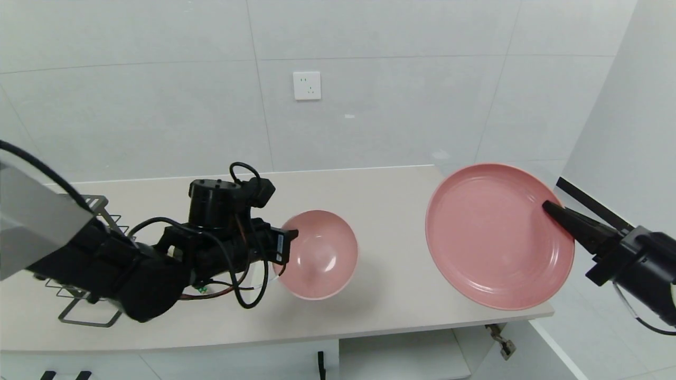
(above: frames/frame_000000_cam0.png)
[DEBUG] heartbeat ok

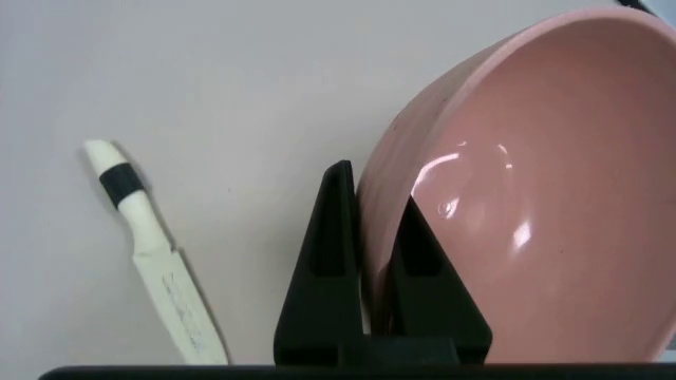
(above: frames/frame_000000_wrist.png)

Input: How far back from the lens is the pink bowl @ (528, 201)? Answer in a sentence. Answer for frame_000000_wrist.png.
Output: The distance between the camera and the pink bowl @ (528, 201) comes out to 0.153 meters.
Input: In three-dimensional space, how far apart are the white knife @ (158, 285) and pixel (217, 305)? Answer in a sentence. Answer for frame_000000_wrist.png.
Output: From the white knife @ (158, 285) to pixel (217, 305) it is 0.041 meters.
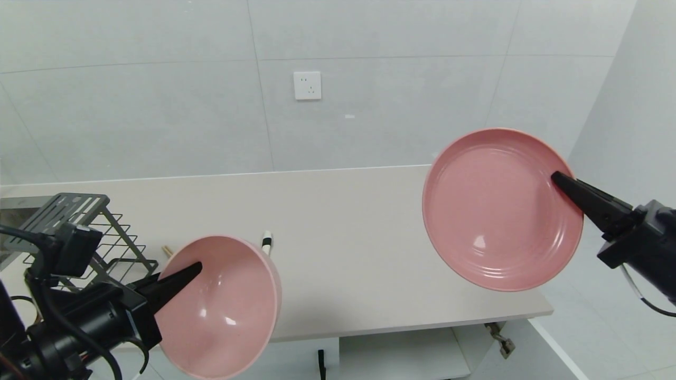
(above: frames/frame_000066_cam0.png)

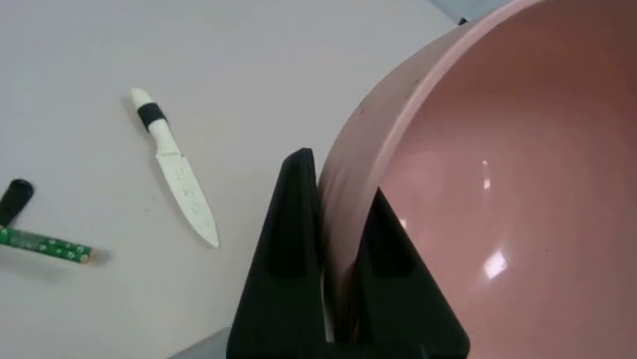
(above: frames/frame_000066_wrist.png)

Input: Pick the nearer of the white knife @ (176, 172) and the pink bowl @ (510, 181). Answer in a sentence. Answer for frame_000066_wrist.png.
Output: Comparing how far the white knife @ (176, 172) and the pink bowl @ (510, 181) are from the camera, the nearer is the pink bowl.
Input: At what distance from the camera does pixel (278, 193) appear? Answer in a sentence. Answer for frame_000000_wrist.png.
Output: Pixel (278, 193) lies at roughly 0.279 meters from the camera.
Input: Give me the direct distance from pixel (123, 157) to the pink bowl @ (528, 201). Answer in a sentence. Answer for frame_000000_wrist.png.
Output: The pink bowl @ (528, 201) lies at a distance from pixel (123, 157) of about 0.280 meters.
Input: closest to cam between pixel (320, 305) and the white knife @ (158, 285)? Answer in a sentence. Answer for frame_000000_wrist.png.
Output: Weighing pixel (320, 305) against the white knife @ (158, 285) for camera distance, the nearer is pixel (320, 305).
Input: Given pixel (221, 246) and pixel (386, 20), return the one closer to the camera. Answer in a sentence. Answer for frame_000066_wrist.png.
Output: Between pixel (221, 246) and pixel (386, 20), the lens is nearest to pixel (221, 246).
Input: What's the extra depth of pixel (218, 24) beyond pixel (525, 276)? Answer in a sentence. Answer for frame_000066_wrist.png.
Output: Measured from the camera, pixel (218, 24) sits behind pixel (525, 276) by 0.395 meters.
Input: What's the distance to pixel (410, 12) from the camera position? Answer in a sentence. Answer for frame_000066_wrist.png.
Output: The camera is separated from pixel (410, 12) by 0.745 meters.
